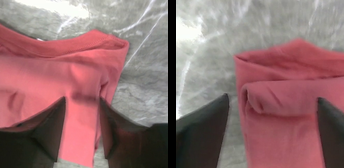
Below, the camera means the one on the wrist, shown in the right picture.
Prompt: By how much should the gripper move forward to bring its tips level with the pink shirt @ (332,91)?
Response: About 5.3 cm

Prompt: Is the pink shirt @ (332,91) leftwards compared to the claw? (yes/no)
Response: No

